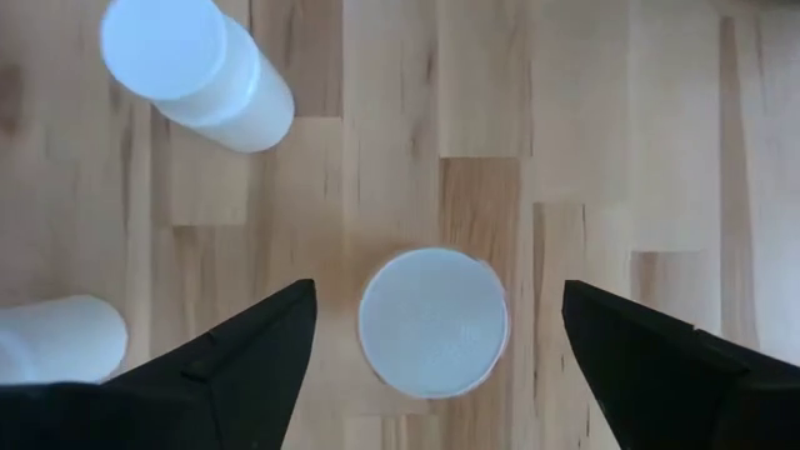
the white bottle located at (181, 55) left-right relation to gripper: left
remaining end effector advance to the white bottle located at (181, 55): 24 mm
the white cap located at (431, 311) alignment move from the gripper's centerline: 3 mm left and 8 mm down
